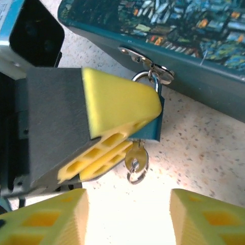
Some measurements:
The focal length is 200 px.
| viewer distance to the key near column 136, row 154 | 4.2 inches |
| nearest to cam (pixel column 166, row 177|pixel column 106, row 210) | pixel column 166, row 177 |
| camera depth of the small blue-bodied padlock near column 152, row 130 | 4.0 inches |
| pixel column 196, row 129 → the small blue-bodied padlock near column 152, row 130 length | 2.2 inches |
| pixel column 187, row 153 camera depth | 5.7 inches |
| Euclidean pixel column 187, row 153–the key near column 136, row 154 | 2.2 inches |
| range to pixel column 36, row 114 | 3.8 inches |
